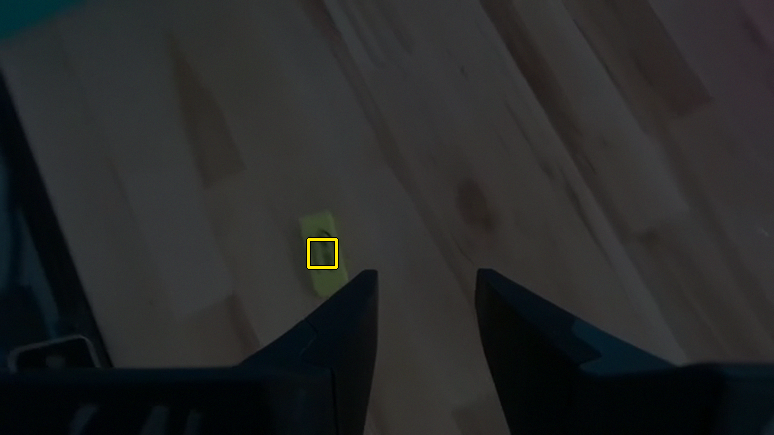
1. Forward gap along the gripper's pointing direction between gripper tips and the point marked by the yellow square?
12.1 centimetres.
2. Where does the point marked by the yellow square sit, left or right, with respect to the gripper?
Left.
